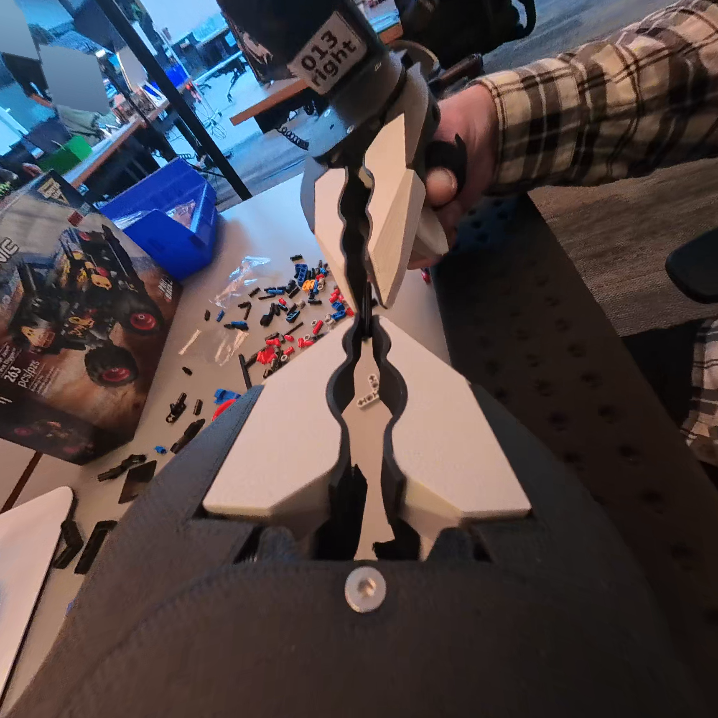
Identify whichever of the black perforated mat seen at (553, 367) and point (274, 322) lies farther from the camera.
I think point (274, 322).
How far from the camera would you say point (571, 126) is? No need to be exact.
9 inches.
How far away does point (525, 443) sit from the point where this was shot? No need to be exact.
Approximately 3 inches.
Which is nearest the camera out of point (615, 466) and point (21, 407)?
point (615, 466)
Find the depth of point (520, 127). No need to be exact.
Roughly 9 inches from the viewpoint.
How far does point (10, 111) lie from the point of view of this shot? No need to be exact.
The depth is 183 inches.
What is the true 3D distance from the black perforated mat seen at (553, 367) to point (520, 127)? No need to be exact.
About 7 inches apart.
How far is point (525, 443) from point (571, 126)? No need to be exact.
~11 inches
